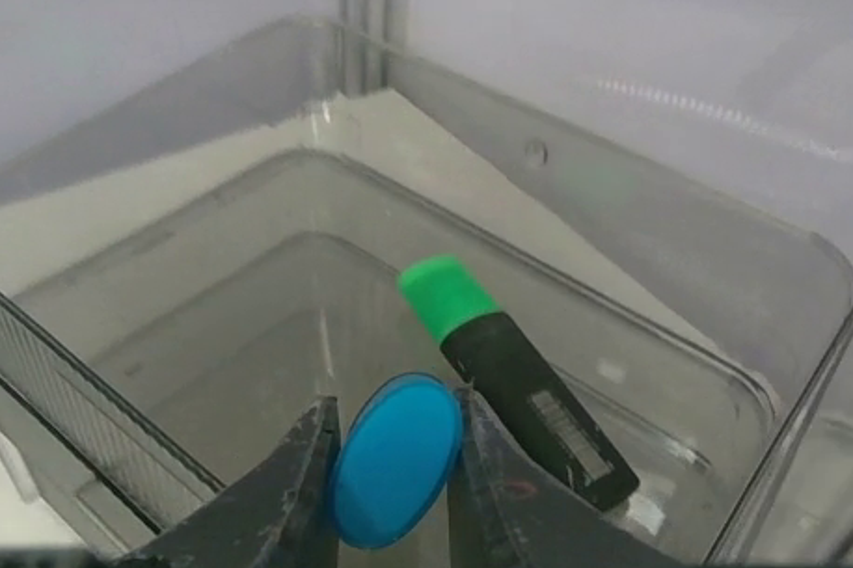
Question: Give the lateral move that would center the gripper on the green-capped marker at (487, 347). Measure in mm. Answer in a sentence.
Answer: To be in line with the green-capped marker at (487, 347), the fingertips should slide 28 mm right.

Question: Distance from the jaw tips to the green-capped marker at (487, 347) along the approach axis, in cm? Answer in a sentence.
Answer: Only counting the approach direction, the green-capped marker at (487, 347) is forward of the fingertip plane by 7.4 cm.

